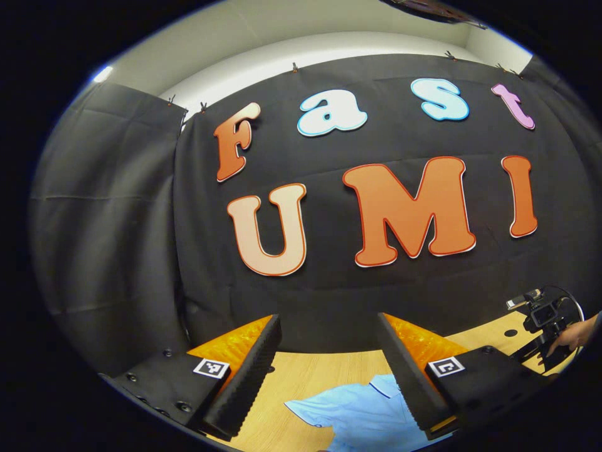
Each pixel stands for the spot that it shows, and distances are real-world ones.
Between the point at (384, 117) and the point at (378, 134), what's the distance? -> 85 mm.
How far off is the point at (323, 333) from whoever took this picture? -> 586 mm.
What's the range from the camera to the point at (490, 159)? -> 374 mm.
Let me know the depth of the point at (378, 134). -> 531 mm.
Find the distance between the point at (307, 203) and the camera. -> 604 mm.
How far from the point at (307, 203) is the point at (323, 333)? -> 491 mm.
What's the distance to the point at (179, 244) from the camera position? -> 875 mm.
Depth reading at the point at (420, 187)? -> 472 mm.
